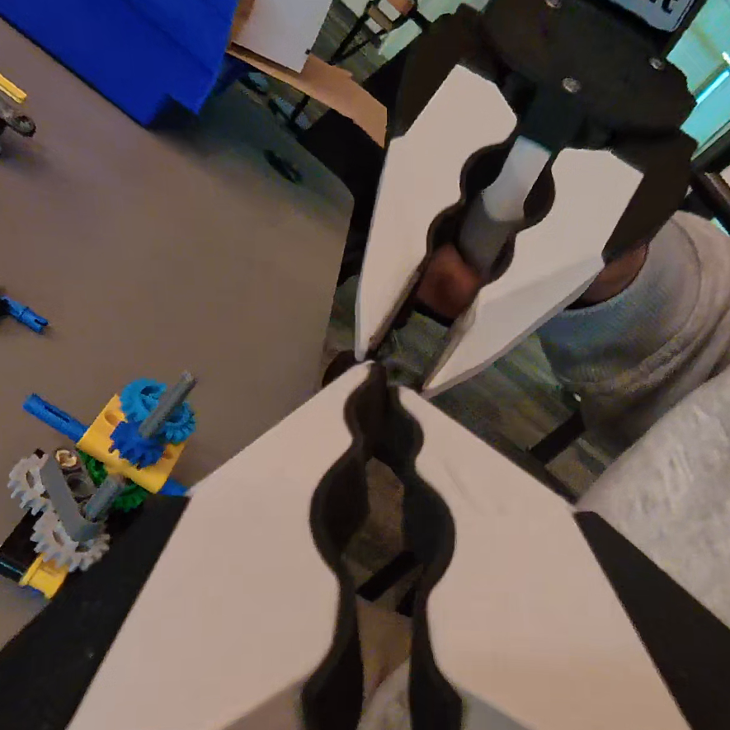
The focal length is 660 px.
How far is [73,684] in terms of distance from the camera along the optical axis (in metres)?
0.07

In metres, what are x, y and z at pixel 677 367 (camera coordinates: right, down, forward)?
(0.163, 0.003, 0.338)

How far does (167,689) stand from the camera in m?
0.07

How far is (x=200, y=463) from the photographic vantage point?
0.24 metres

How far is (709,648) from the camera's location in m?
0.07

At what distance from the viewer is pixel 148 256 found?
314mm

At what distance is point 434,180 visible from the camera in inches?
7.13

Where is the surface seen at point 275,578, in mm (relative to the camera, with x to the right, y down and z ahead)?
(-11, 27, 81)

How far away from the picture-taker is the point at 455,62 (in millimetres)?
210

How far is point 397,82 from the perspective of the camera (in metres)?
2.70

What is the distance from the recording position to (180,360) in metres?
0.28
